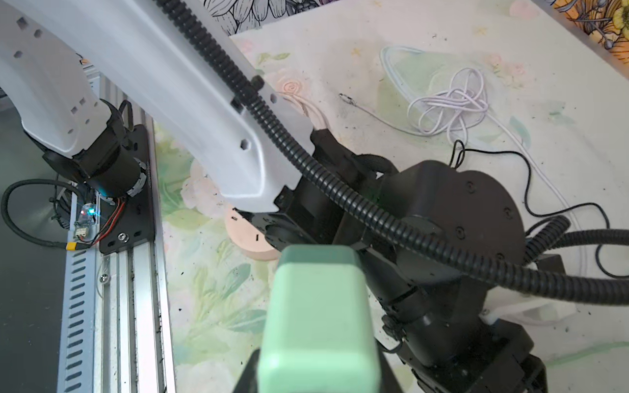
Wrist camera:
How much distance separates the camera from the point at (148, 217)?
45.3 cm

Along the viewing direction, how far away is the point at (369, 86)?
52.6 cm

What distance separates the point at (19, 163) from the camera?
53.6 cm

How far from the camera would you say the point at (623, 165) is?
41.6 cm

